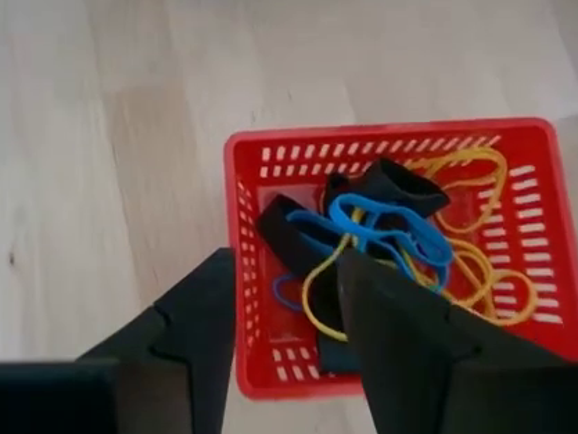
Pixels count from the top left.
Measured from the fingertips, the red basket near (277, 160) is 12 cm away.
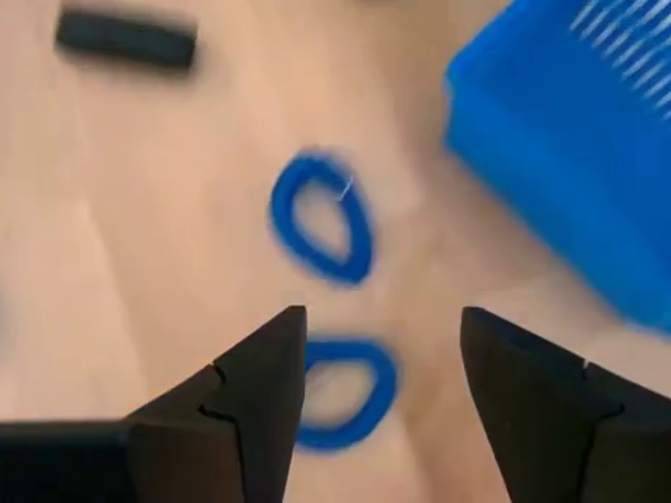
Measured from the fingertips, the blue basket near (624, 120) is 18 cm away.
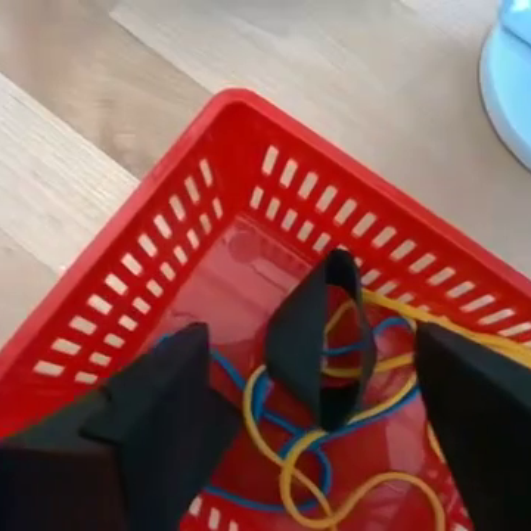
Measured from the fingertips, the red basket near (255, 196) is 8 cm away.
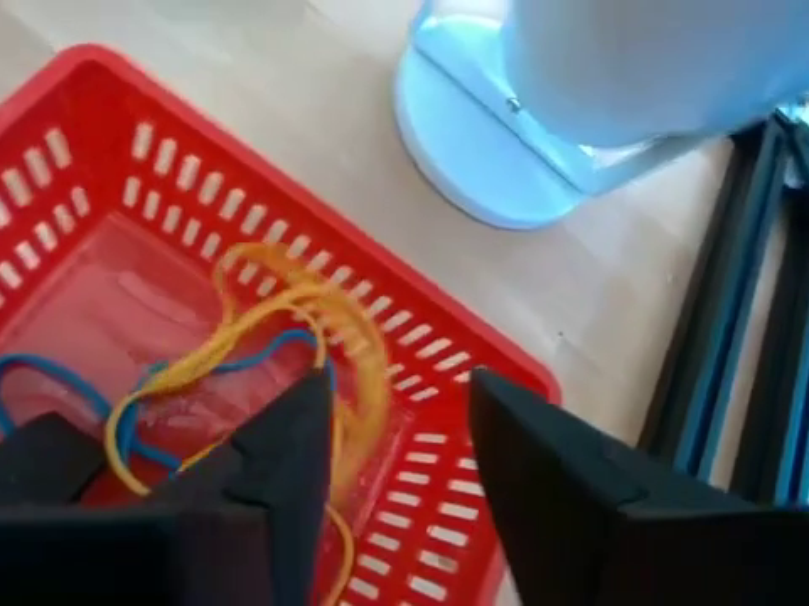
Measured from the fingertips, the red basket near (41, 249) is 11 cm away.
